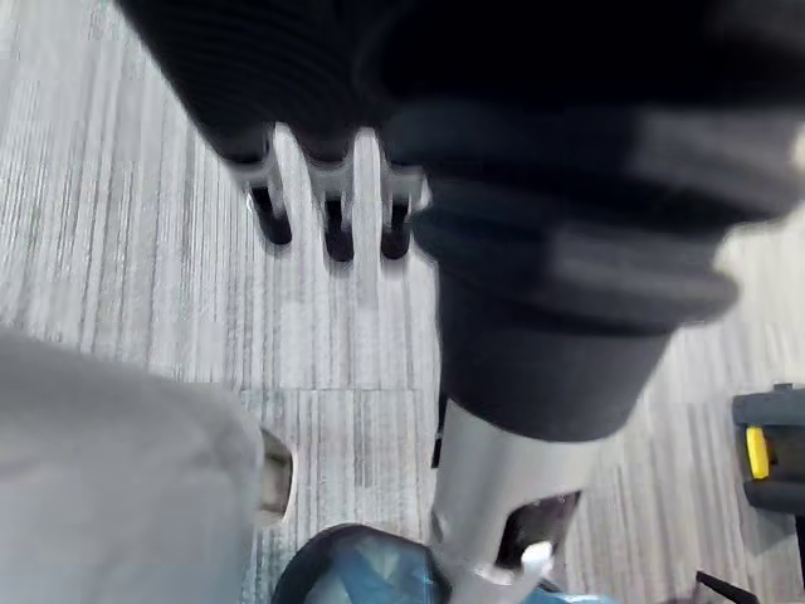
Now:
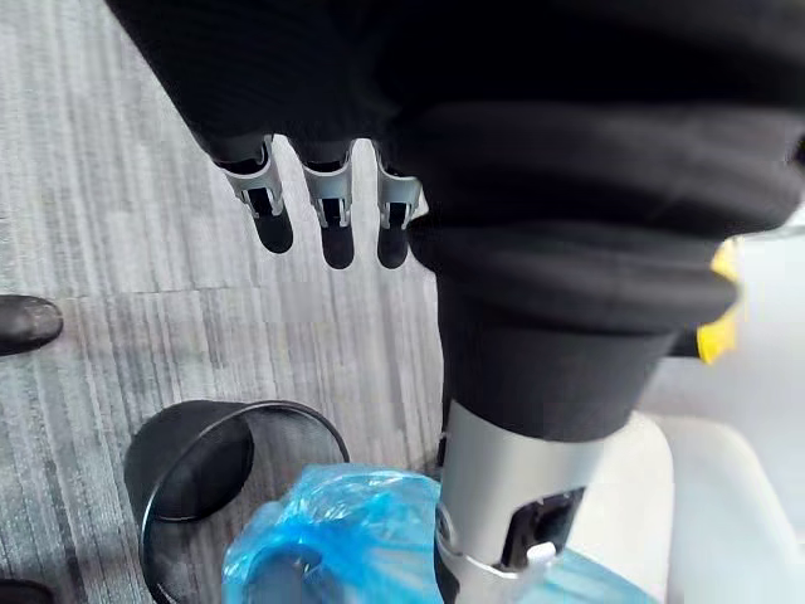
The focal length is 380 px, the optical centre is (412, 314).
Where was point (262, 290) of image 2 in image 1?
[416, 394]
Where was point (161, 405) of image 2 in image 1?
[296, 527]
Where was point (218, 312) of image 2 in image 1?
[369, 417]
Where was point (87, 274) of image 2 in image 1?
[252, 364]
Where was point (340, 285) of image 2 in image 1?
hidden
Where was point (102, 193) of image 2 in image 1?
[282, 282]
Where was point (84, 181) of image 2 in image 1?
[268, 271]
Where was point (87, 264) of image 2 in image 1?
[255, 354]
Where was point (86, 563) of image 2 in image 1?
out of view
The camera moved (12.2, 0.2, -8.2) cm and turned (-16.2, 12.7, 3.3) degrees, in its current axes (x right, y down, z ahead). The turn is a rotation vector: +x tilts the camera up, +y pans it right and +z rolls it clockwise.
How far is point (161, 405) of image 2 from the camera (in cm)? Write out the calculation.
Match in image 1: (296, 527)
Lens distortion: small
With the camera's turn undone = (296, 527) rotated by (16.2, -12.7, -3.3) degrees = (225, 422)
Shift in x = 225 - 161 = 64 px
Pixels from centre = 225 - 412 = -187 px
Depth = (focal length * move right - pixels from centre * move ahead) / shift = (380 * 12.2 - (-187) * (-8.2)) / 64 = (4636 - 1533.4) / 64 = 3102.6 / 64 = 48.5 cm
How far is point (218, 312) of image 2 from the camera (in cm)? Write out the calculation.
Match in image 1: (369, 417)
Lens distortion: small
With the camera's turn undone = (369, 417) rotated by (16.2, -12.7, -3.3) degrees = (286, 314)
Shift in x = 286 - 218 = 68 px
Pixels from centre = 286 - 412 = -126 px
Depth = (focal length * move right - pixels from centre * move ahead) / shift = (380 * 12.2 - (-126) * (-8.2)) / 68 = (4636 - 1033.2) / 68 = 3602.8 / 68 = 53.0 cm
